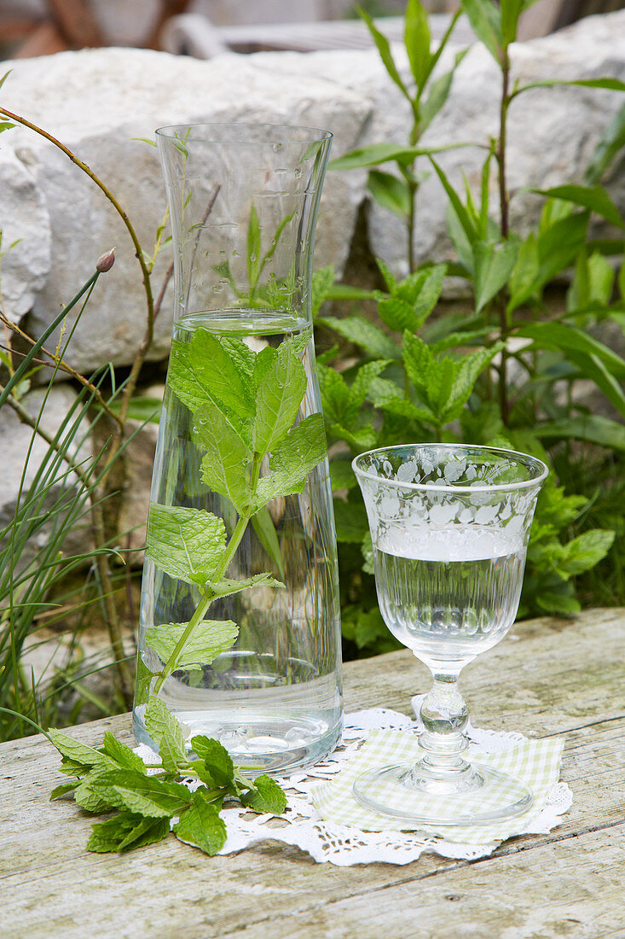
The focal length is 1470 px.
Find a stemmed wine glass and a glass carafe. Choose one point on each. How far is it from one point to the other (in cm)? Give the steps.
Stemmed wine glass: at (448, 607), depth: about 58.2 cm
Glass carafe: at (241, 457), depth: about 59.3 cm
Gap across the image: about 10.1 cm
Depth gap = 59.3 - 58.2 = 1.1 cm
Distance = sqrt(gap across the image^2 + depth gap^2) = sqrt(10.1^2 + 1.1^2) = 10.2 cm
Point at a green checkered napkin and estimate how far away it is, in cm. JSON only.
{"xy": [407, 751], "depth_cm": 66.2}
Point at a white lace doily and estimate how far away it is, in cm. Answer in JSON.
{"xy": [354, 838], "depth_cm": 59.0}
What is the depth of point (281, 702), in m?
0.637
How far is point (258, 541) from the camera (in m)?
0.629
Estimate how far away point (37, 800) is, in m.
0.629
